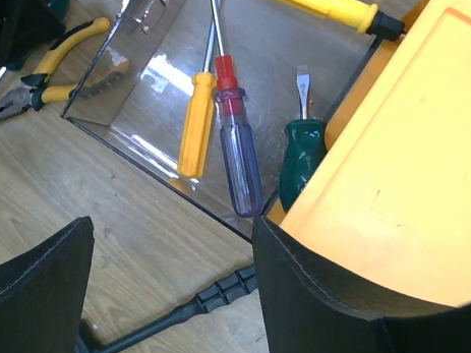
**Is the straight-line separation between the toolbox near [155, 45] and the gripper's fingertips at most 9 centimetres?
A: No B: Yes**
A: No

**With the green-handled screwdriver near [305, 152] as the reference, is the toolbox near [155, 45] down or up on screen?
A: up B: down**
A: up

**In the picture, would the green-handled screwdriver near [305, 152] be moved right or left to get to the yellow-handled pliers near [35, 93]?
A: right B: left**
B: left

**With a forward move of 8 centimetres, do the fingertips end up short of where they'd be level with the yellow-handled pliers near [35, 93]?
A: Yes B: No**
A: Yes

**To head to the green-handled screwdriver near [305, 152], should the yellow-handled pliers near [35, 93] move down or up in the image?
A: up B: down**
B: down

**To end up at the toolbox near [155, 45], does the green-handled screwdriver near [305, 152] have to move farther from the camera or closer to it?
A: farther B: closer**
A: farther

